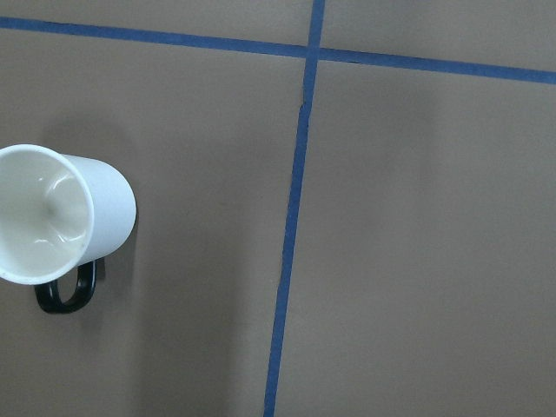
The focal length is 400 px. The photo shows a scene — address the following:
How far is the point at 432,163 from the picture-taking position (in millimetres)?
348

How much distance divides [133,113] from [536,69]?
13.80 inches

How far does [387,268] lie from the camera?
1.163 ft

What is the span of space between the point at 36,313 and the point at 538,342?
0.46 metres

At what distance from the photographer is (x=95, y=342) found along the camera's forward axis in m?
0.37

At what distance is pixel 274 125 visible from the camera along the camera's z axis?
1.156ft

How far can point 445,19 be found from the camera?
1.119ft

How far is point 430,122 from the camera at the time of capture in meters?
0.35

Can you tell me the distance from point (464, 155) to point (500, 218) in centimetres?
6.4

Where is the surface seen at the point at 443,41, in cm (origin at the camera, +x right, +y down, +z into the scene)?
(14.0, -14.2, 34.2)

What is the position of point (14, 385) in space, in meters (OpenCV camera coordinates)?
(-0.250, 0.168, 0.376)

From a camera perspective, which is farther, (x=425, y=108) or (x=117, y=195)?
(x=425, y=108)

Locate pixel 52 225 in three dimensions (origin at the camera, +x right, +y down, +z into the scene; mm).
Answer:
(-203, 16, 359)

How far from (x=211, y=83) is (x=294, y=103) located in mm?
75

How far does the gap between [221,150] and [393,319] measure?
8.41 inches

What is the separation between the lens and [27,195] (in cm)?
33.5

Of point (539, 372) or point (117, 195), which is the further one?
point (539, 372)

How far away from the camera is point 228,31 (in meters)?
0.35

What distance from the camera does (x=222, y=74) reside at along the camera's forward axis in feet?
1.16

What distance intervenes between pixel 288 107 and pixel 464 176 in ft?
0.54
